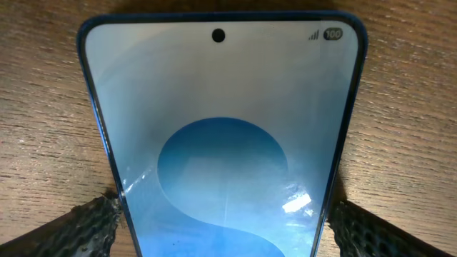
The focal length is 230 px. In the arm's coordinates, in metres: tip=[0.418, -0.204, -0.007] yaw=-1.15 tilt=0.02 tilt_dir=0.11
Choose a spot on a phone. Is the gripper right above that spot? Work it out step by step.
Phone: at (223, 88)
Spot straight below the gripper: (226, 210)
Error right in the picture ≈ -0.001 m
Error up in the picture ≈ 0.053 m
Picture right, in the arm's axes = (cos(yaw), sin(yaw)) = (cos(-1.15), sin(-1.15)) = (0.408, -0.913)
Picture up, in the arm's axes = (-sin(yaw), cos(yaw)) = (0.913, 0.408)
Move = error right * picture right + error up * picture up = -0.001 * (0.408, -0.913) + 0.053 * (0.913, 0.408) = (0.048, 0.023) m
Goal = tip + move = (0.418, -0.204) + (0.048, 0.023) = (0.466, -0.181) m
Length of the move = sqrt(0.048^2 + 0.023^2) = 0.053 m
Lined up (within 0.02 m)? 0.053 >= 0.02, so no
